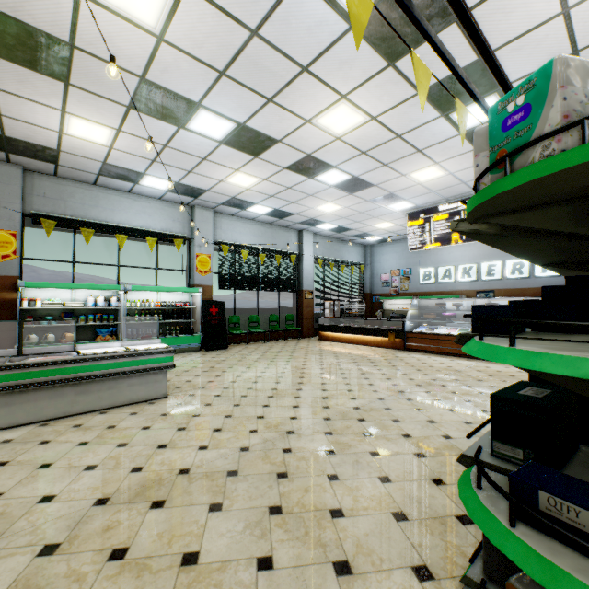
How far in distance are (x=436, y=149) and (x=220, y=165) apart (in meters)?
5.12

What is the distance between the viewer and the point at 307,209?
10.8m

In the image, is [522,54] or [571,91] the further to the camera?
[522,54]

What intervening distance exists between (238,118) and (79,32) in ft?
8.03

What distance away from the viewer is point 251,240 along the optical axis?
12.1 meters

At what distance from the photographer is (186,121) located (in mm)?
5637

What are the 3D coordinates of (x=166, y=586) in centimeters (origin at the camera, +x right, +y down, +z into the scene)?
(-68, 155, 156)

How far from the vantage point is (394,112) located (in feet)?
17.6

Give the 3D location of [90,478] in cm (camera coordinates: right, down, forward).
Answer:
(-176, 159, 254)

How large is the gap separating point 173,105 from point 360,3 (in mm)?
5126

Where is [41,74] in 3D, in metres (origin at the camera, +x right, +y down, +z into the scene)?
(-3.84, -3.35, 4.47)

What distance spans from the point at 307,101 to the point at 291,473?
217 inches

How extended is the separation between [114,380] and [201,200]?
7.06 meters

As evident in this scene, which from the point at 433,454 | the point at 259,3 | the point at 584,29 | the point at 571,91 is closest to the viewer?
the point at 571,91

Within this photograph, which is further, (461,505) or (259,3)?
(259,3)

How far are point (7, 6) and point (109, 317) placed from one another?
6.51 metres

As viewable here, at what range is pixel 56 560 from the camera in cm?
172

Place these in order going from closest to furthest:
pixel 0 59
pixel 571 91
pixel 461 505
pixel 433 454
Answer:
pixel 571 91
pixel 461 505
pixel 433 454
pixel 0 59

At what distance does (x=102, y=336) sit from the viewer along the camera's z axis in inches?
312

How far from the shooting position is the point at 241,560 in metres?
1.72

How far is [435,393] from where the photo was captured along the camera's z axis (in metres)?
4.99

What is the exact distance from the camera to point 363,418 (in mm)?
3891

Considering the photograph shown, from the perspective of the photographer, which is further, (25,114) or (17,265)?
(17,265)
